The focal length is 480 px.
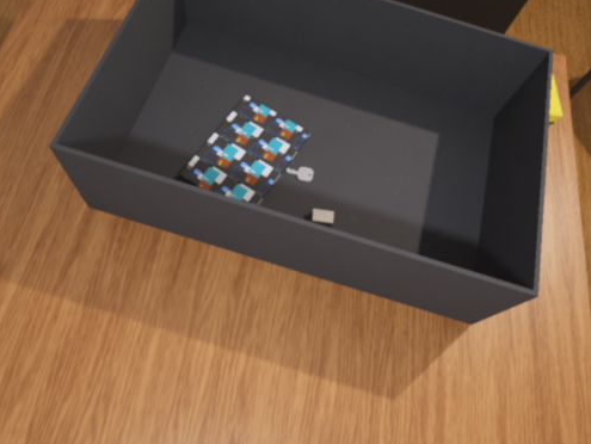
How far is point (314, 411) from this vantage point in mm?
638

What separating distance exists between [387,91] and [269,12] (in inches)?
9.80

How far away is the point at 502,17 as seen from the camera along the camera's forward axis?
1262 mm

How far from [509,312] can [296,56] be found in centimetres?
56.6

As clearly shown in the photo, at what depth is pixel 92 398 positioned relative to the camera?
61.1 centimetres

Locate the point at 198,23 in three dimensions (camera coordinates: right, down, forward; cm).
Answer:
(-17.5, -36.1, 86.4)

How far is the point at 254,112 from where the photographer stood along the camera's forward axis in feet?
2.621

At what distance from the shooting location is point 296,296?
27.44 inches

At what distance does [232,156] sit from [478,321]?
44.8cm

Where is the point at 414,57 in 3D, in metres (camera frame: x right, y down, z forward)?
(0.200, -0.276, 0.800)

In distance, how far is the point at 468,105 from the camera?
0.864m

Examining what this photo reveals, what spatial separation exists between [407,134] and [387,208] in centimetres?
15.3

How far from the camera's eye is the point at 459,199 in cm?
79.3

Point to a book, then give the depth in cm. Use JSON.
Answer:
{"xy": [246, 153], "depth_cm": 76.6}

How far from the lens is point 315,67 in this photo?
867 mm
